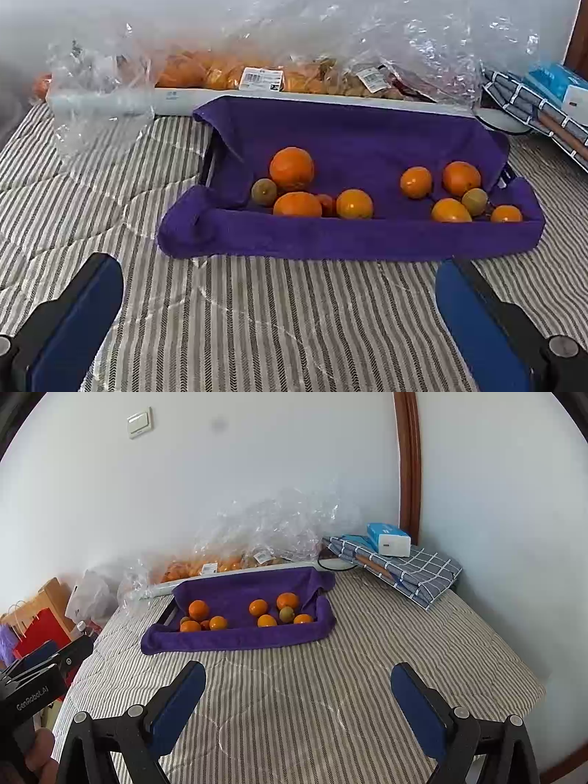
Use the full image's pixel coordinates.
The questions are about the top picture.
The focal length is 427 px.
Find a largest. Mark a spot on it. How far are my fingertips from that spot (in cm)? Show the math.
Where the fingertips would meet: at (280, 252), depth ≈ 13.1 cm
Largest: at (292, 169), depth ≈ 39.4 cm
Ahead = object depth - fingertip depth = 39.4 - 13.1 = 26.3 cm
Right of the fingertips ≈ 1.1 cm
Down from the fingertips ≈ -0.9 cm
Total distance = sqrt(ahead^2 + right^2 + down^2) = sqrt(26.3^2 + 1.1^2 + (-0.9)^2) = 26.3 cm
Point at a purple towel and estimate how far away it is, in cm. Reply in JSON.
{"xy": [356, 236], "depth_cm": 33.8}
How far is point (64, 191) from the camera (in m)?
0.389
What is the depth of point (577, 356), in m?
0.064
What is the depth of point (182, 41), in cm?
62.7
